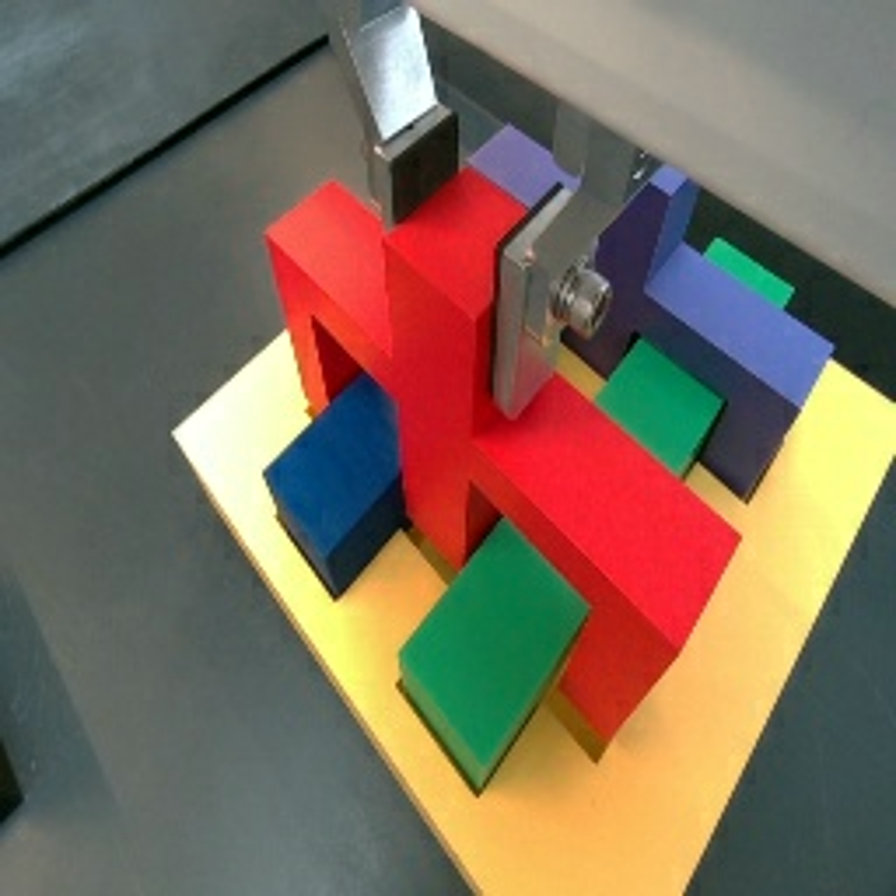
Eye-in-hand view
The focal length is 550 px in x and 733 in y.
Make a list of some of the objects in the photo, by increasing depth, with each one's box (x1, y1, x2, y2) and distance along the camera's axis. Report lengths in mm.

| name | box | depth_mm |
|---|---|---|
| green block | [399, 522, 588, 791] | 169 |
| yellow board | [175, 336, 896, 896] | 174 |
| purple block | [472, 130, 833, 497] | 194 |
| blue block | [262, 374, 406, 595] | 196 |
| green block | [595, 340, 724, 476] | 206 |
| green block | [704, 238, 794, 308] | 243 |

